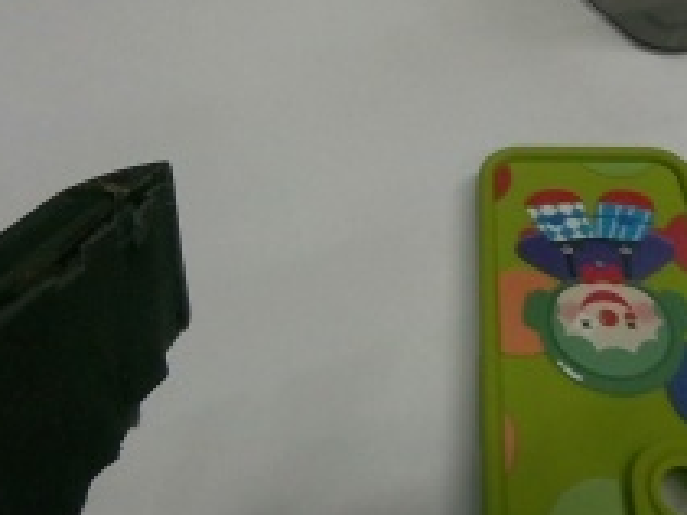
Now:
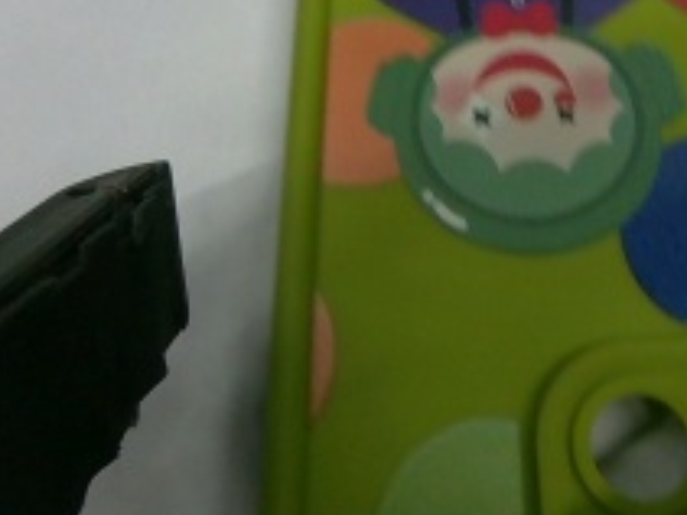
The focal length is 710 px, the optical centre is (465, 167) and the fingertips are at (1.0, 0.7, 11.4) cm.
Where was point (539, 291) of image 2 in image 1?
[624, 414]
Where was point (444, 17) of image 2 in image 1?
[560, 271]
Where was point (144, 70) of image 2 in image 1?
[381, 291]
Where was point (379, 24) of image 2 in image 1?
[524, 272]
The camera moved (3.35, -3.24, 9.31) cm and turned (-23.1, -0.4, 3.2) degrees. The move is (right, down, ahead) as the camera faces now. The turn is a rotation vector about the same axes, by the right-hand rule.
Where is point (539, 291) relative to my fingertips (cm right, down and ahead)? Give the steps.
Same point in image 1: (624, 414)
Lens distortion: small
With the camera's turn undone = (624, 414) rotated by (23.1, 0.4, -3.2) degrees = (626, 110)
Shift in y = 110 - 291 = -181 px
Pixels from centre = 110 - 167 = -57 px
Depth = (focal length · move down - pixels from centre · move ahead) / shift = (710 · (-3.24) - (-57) · 9.31) / (-181) = (-2300.4 - (-530.67)) / (-181) = -1769.73 / (-181) = 9.8 cm
Right of the camera = (x - centre x) · depth / focal length = (539 - 465) · 9.8 / 710 = 1.0 cm
Down from the camera = (y - centre y) · depth / focal length = (291 - 167) · 9.8 / 710 = 1.7 cm
From the fingertips = (right, down, depth) - fingertips = (1.0, 1.7, 9.8) - (1.0, 0.7, 11.4) = (0.0, 1.0, -1.6) cm
Is that point where the fingertips would close? yes
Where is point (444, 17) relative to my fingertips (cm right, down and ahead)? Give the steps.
Same point in image 1: (560, 271)
Lens distortion: small
With the camera's turn undone = (560, 271) rotated by (23.1, 0.4, -3.2) degrees = (565, -26)
Shift in x = 565 - 444 = 121 px
Pixels from centre = 565 - 465 = 100 px
Depth = (focal length · move right - pixels from centre · move ahead) / shift = (710 · 3.35 - 100 · 9.31) / 121 = (2378.5 - 931) / 121 = 1447.5 / 121 = 12.0 cm
Right of the camera = (x - centre x) · depth / focal length = (444 - 465) · 12.0 / 710 = -0.4 cm
Down from the camera = (y - centre y) · depth / focal length = (17 - 167) · 12.0 / 710 = -2.5 cm
From the fingertips = (right, down, depth) - fingertips = (-0.4, -2.5, 12.0) - (1.0, 0.7, 11.4) = (-1.4, -3.2, 0.6) cm
Is that point where the fingertips would close? no
